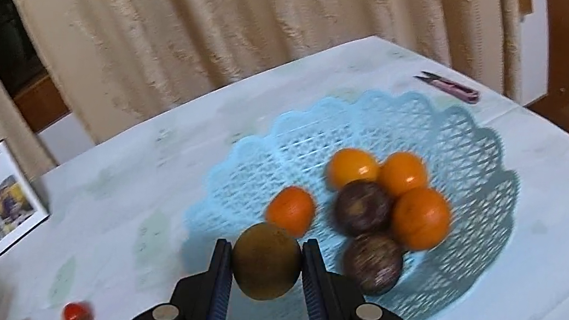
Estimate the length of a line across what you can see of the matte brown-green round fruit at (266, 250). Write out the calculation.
True size ≈ 2.9 cm
Opposite edges: (266, 222), (266, 300)
Size in the image = 300 − 222 = 78 px
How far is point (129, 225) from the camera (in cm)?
34.7
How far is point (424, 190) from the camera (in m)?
0.19
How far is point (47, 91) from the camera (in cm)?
71.1
